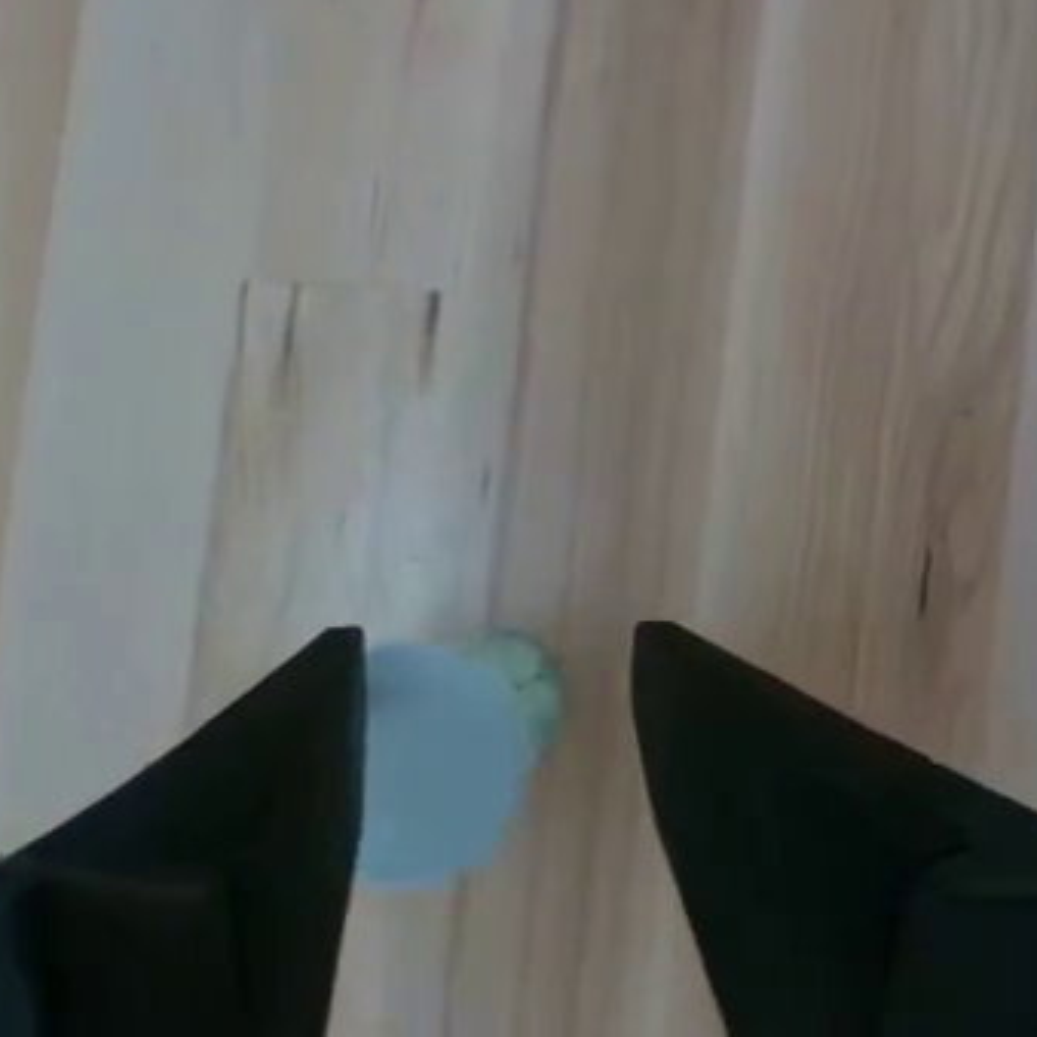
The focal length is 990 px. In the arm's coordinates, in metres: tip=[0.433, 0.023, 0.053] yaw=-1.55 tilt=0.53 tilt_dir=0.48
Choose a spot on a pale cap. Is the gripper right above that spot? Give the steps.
Pale cap: pixel (442, 763)
Where the gripper would land: (494, 669)
Error right in the image ≈ -0.005 m
Error up in the image ≈ -0.010 m
Image right, in the arm's axes = (cos(yaw), sin(yaw)) = (cos(-1.55), sin(-1.55)) = (0.021, -1.000)
Image up, in the arm's axes = (-sin(yaw), cos(yaw)) = (1.000, 0.021)
Move = error right × image right + error up × image up = -0.005 × (0.021, -1.000) + (-0.010) × (1.000, 0.021) = (-0.010, 0.005) m
New position = tip + move = (0.433, 0.023) + (-0.010, 0.005) = (0.423, 0.028) m
Length of the move = √((-0.010)² + 0.005²) = 0.011 m
Lined up (within 0.02 m)? 0.011 < 0.02, so yes
